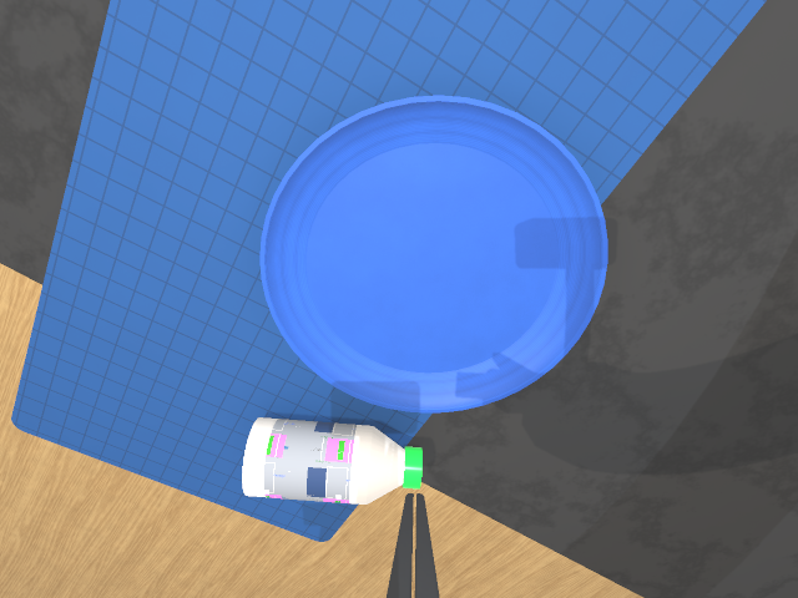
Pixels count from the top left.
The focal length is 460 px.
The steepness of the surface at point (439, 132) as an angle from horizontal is 24°.
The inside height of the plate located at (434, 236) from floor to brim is 14 mm.
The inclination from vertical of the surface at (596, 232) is 49°.
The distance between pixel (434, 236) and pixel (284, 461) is 188 mm.
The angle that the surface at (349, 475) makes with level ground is 31°.
